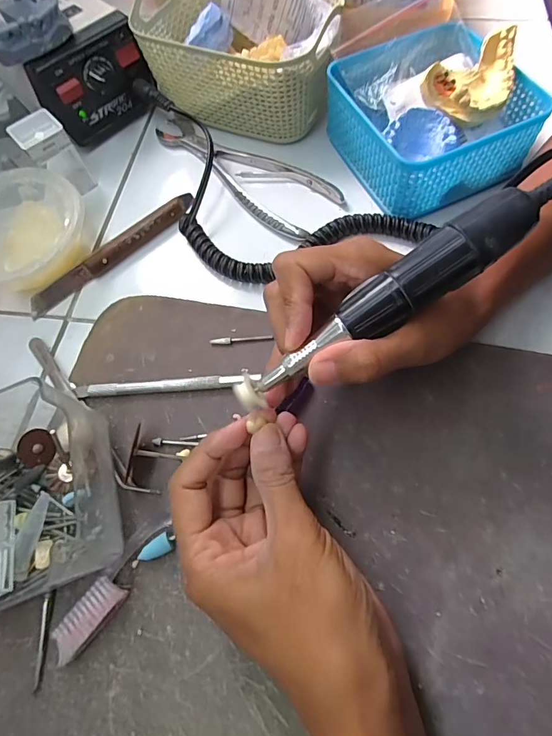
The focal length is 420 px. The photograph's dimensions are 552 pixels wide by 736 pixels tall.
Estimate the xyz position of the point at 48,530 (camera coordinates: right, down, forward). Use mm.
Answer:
(-124, 85, 255)

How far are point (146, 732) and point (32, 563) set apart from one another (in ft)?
0.329

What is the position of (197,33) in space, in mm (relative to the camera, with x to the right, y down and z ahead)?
(-67, -292, 335)

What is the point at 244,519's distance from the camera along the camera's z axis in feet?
0.776

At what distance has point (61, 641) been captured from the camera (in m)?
0.242

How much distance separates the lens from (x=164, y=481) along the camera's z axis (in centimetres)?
27.3

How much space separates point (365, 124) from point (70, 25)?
0.258 m

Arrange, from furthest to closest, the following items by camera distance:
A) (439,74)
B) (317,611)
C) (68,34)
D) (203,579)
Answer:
1. (68,34)
2. (439,74)
3. (203,579)
4. (317,611)

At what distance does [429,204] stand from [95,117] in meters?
0.305

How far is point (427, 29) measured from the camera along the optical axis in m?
0.307

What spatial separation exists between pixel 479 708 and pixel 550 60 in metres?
0.595

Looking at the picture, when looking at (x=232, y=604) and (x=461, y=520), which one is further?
(x=461, y=520)

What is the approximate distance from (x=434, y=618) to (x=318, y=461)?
0.097m

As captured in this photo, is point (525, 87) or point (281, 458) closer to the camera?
point (281, 458)

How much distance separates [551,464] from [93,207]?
0.396 meters

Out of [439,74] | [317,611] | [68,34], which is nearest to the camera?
[317,611]

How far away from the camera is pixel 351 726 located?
17.4 centimetres

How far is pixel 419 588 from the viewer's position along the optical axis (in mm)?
241

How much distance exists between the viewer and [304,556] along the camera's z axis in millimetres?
190

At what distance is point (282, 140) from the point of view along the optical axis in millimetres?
355

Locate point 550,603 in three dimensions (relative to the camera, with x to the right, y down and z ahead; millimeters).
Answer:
(143, 119, 232)

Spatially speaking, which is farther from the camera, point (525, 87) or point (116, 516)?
point (525, 87)

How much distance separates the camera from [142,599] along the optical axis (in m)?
0.253
